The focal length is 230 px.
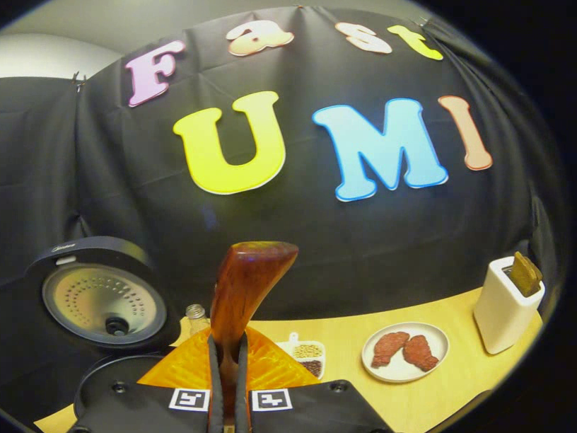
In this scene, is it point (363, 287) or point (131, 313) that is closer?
point (131, 313)

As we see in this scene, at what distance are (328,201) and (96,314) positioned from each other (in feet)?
1.98

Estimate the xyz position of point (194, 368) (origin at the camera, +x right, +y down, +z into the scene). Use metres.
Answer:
(-0.037, 0.079, 0.074)

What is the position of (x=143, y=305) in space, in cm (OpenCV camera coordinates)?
(-19.6, 14.2, 24.6)

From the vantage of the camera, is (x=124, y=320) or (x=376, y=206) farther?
(x=376, y=206)

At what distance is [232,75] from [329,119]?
0.36 meters

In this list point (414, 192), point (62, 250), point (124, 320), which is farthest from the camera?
point (414, 192)

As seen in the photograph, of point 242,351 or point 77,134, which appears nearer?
point 242,351

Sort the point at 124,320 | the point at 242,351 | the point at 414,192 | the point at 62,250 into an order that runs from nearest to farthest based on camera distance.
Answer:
the point at 242,351, the point at 62,250, the point at 124,320, the point at 414,192

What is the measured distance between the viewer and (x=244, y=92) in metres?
0.61

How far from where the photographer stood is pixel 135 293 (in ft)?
0.77

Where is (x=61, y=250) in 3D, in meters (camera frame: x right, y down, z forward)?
(-0.254, 0.040, 0.159)

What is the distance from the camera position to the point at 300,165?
2.051 feet

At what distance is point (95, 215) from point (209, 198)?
1.675 ft

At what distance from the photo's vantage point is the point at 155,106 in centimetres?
63.0

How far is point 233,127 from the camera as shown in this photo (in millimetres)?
624

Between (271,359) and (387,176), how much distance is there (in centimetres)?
62.8

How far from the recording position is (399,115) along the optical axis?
0.58m

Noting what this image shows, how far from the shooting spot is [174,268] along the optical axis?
26.54 inches

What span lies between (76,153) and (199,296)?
3.006 ft

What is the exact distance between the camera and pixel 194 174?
2.070ft

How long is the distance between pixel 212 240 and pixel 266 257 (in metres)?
0.61

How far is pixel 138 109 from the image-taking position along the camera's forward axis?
63.3cm
